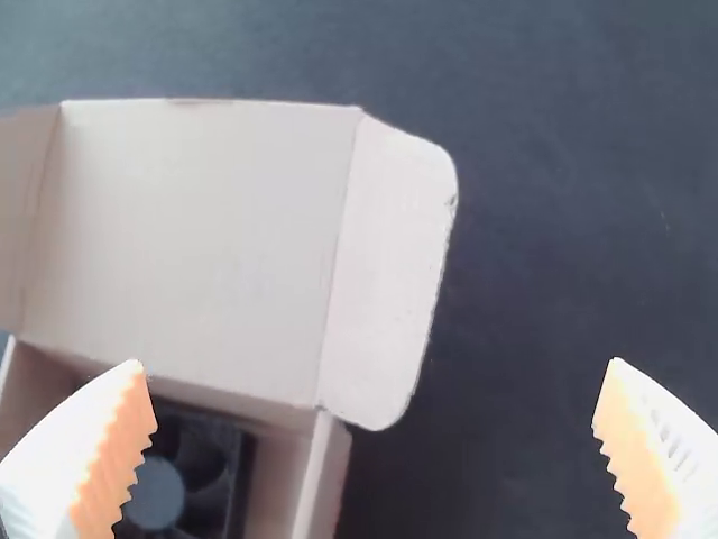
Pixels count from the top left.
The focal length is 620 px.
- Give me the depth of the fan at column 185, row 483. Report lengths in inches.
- 11.7 in.
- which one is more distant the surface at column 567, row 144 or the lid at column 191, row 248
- The surface at column 567, row 144.
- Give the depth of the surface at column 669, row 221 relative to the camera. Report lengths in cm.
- 36.7 cm.
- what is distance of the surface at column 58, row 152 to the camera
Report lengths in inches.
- 10.9 in.
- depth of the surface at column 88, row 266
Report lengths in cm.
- 26.6 cm.
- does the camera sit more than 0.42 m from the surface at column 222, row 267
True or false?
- False.
